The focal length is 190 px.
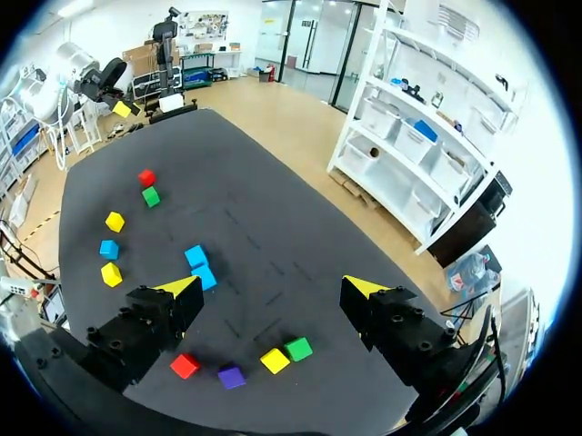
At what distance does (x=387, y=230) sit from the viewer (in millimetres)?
1388

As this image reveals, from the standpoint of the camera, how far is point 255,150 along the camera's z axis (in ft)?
1.802

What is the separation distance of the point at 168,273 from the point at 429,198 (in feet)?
5.413

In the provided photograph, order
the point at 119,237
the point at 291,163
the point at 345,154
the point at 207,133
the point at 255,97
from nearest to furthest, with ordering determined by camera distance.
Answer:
the point at 119,237
the point at 207,133
the point at 345,154
the point at 291,163
the point at 255,97

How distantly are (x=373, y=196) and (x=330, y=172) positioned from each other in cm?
44.6

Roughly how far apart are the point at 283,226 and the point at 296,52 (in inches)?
151.39

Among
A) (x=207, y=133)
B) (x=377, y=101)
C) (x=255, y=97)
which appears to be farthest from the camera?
(x=255, y=97)

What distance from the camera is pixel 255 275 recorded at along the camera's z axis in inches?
12.67

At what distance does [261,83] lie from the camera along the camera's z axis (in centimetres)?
323.3

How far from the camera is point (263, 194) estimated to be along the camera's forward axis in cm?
44.3

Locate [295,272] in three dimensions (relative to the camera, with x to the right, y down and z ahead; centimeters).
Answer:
(2.9, 10.9, 33.7)

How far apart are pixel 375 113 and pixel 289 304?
1361 millimetres

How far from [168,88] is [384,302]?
228.7 centimetres

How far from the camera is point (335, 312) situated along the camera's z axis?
11.64 inches

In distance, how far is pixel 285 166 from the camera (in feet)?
1.703

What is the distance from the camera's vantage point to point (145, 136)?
53.7 cm

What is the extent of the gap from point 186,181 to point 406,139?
1310 millimetres

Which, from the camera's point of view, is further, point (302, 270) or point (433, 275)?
point (433, 275)

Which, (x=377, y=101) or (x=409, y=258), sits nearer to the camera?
(x=377, y=101)

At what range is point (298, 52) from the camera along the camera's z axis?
2.678 metres

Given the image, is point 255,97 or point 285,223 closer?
point 285,223

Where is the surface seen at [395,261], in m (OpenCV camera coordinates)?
(0.864, 0.367, 1.215)

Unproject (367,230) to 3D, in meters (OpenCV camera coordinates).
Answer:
(0.679, 0.140, 1.361)
